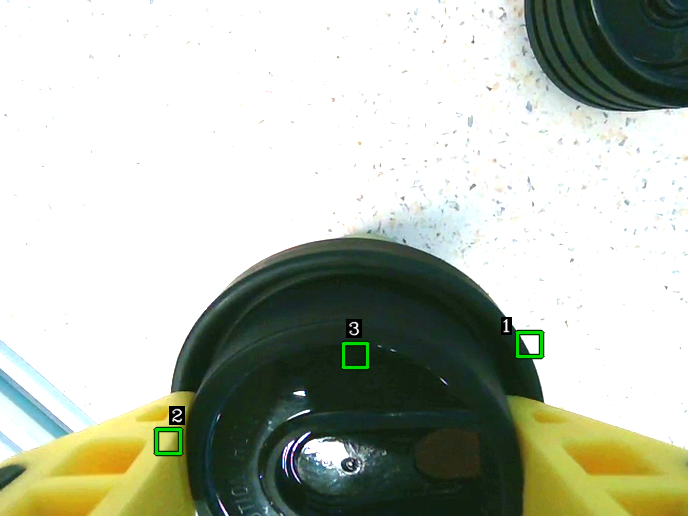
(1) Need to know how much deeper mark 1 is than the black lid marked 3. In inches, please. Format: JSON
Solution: {"answer_in": 5.3}
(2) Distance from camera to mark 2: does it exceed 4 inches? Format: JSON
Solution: {"answer": false}
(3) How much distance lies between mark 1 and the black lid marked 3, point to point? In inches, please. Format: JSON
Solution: {"answer_in": 6.5}
